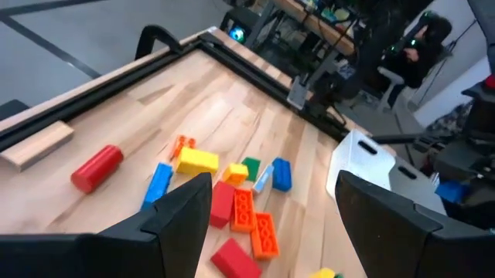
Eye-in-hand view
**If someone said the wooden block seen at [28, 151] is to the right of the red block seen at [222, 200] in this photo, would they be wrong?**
Yes.

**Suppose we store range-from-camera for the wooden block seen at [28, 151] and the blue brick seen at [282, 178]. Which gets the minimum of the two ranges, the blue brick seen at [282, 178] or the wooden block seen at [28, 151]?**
The wooden block.

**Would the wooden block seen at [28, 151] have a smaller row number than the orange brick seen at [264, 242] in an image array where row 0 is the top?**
Yes.

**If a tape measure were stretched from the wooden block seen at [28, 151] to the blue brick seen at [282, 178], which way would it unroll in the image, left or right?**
Right.

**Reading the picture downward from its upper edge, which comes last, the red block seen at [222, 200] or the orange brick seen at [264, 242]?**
The orange brick.

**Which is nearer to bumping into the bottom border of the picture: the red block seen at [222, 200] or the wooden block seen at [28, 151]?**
The red block.

